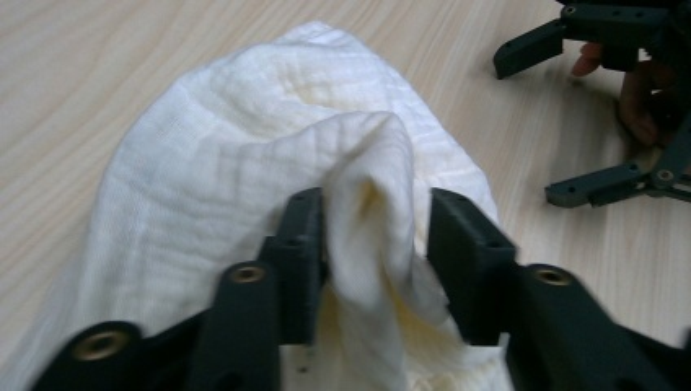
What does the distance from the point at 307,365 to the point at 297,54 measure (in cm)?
13.0

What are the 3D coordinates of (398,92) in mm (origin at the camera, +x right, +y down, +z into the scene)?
(27, -51, 174)

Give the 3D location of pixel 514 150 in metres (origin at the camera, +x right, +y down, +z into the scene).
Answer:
(0.103, -0.027, 0.212)

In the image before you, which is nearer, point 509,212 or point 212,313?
point 212,313

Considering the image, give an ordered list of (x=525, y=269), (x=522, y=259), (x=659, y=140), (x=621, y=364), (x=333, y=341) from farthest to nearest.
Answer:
1. (x=659, y=140)
2. (x=522, y=259)
3. (x=333, y=341)
4. (x=525, y=269)
5. (x=621, y=364)

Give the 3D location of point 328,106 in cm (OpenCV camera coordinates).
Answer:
(-0.7, -4.1, 16.3)

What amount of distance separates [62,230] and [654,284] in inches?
11.26

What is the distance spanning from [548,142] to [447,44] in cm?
9.4

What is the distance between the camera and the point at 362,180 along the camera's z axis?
104 mm

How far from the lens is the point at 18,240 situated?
134 millimetres

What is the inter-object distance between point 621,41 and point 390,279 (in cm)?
20.7

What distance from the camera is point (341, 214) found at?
0.348 feet

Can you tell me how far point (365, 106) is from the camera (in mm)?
165

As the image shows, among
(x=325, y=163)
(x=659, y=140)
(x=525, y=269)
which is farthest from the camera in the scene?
(x=659, y=140)

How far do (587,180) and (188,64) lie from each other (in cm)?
21.3

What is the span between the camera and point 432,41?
241 mm

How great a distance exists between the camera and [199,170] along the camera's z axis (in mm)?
139

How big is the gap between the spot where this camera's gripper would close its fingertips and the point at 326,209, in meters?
0.016

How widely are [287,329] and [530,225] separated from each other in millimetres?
161

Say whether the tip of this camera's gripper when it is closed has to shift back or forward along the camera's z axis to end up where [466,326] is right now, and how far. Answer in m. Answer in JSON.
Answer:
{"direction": "back", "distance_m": 0.037}

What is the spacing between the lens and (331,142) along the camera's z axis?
13.8 cm

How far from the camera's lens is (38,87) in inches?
6.41

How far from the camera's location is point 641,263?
194 millimetres

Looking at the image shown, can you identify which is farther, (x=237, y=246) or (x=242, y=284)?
(x=237, y=246)

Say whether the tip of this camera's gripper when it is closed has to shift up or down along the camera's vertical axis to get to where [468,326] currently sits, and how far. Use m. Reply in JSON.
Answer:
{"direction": "down", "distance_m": 0.022}

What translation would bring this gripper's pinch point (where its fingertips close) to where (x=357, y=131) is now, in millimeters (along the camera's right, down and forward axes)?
(-5, -32, 25)
